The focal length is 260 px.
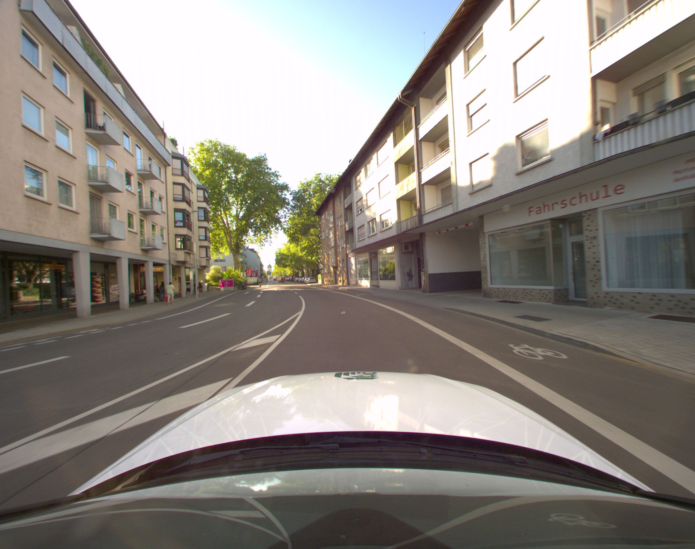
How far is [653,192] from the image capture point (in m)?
6.57

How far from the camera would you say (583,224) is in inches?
315

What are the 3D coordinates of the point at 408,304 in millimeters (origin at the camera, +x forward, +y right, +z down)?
(11559, 2499, 1384)

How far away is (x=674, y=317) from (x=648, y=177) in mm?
3512

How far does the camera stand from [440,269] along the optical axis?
16412 millimetres

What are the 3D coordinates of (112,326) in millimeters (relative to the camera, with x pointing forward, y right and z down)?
(9828, -9081, 1989)

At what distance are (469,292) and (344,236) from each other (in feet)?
68.8

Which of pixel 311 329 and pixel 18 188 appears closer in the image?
pixel 311 329

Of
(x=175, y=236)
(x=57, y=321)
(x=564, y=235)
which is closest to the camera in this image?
(x=564, y=235)

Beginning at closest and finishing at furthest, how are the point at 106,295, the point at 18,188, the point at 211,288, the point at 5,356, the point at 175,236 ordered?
the point at 5,356, the point at 18,188, the point at 106,295, the point at 175,236, the point at 211,288

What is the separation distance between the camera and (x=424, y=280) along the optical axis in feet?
53.9

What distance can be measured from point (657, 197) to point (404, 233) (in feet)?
37.8

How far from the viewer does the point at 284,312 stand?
1031 centimetres

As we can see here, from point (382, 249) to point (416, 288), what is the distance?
561cm

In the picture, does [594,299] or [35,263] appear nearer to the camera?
[594,299]

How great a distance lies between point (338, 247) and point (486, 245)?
25.8 meters

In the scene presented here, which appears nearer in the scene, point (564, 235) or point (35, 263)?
point (564, 235)

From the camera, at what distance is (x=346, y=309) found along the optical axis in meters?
10.6

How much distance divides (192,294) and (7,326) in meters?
19.5

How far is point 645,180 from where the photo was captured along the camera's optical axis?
21.9ft

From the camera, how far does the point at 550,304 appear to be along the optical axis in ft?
27.8

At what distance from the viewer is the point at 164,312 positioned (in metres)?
13.6

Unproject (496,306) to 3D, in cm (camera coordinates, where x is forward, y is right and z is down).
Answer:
(907, 503, 114)
